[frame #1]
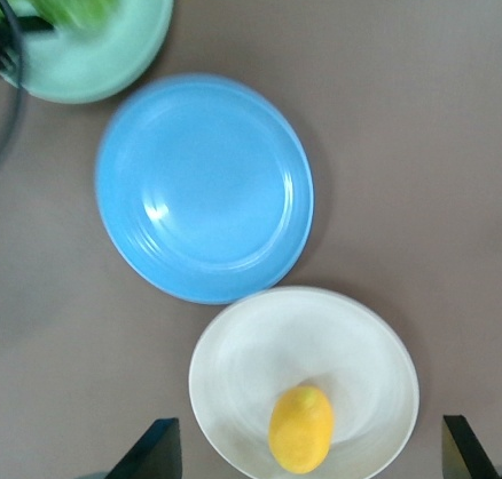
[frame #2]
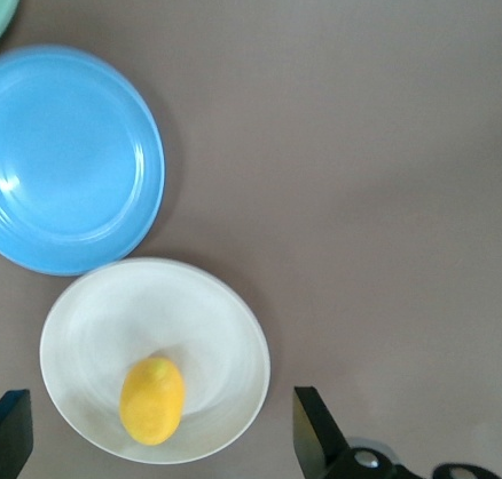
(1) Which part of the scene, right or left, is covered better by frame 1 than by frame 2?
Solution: Left
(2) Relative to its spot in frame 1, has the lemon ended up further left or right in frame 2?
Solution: Left
